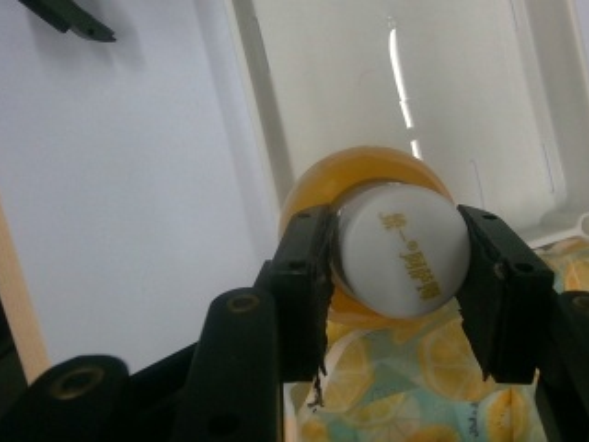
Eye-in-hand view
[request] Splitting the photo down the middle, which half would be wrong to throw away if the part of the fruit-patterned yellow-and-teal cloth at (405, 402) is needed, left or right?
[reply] right
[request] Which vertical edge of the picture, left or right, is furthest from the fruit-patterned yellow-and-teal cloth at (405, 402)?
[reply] left
